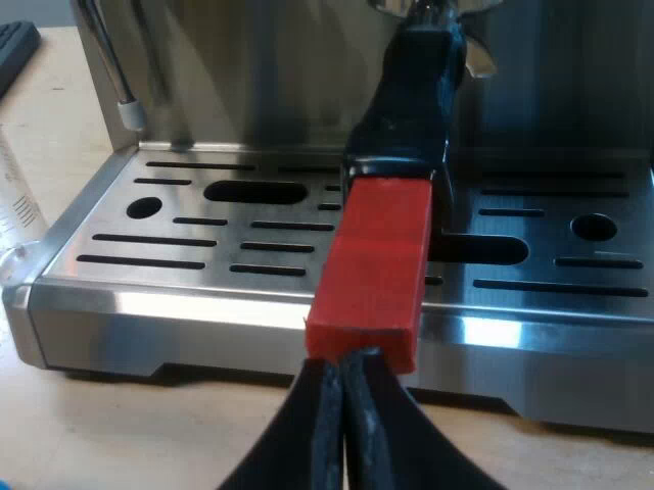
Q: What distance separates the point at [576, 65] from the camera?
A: 29 centimeters.
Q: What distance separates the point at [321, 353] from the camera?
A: 12 centimeters.
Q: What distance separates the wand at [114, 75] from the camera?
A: 33 centimeters.
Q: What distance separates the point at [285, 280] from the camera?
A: 28 centimeters.
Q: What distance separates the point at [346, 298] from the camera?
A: 12 centimeters.
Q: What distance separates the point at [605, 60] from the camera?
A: 29 centimeters.
